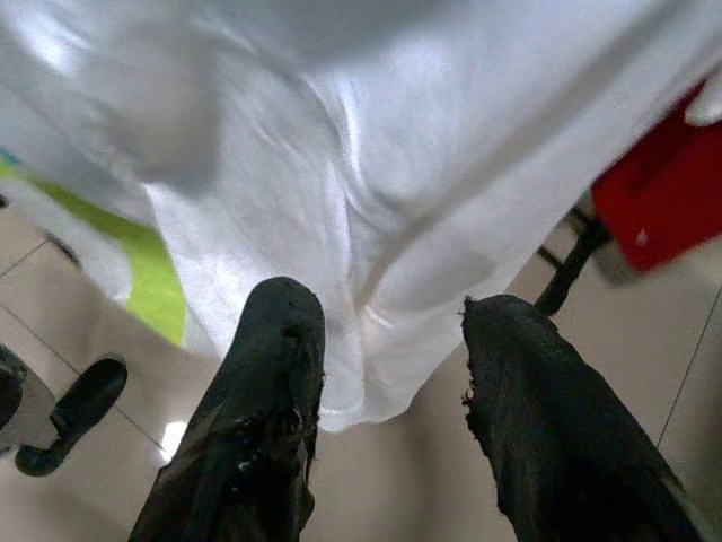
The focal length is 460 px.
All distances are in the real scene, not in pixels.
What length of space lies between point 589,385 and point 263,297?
57mm

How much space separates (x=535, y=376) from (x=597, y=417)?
11mm

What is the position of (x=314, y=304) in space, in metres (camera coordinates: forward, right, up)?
(0.090, -0.009, -0.007)

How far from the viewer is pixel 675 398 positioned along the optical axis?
2.896 feet

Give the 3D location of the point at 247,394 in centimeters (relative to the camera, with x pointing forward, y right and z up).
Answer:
(6.2, -1.5, -1.7)

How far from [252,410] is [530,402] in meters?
0.041

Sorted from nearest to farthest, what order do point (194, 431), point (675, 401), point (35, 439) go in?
point (194, 431) < point (35, 439) < point (675, 401)

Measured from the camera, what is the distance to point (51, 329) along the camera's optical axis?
2.405 ft

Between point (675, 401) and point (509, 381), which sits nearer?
point (509, 381)

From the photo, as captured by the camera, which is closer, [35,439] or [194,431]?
[194,431]

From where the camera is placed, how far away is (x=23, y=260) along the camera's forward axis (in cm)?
77.3

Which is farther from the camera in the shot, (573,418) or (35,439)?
(35,439)

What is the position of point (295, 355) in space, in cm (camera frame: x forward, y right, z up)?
(7.0, -1.0, -1.4)

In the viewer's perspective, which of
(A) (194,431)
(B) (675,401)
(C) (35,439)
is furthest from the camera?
(B) (675,401)

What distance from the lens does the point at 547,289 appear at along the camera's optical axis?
89.7cm

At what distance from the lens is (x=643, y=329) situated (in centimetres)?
90.9

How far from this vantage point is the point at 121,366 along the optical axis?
72.4 centimetres

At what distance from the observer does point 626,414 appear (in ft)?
0.208

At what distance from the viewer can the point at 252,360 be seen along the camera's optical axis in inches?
2.66

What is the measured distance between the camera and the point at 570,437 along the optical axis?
0.199 ft

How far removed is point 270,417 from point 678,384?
3.509 feet

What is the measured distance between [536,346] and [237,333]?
5.0 cm

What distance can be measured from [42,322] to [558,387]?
861 mm
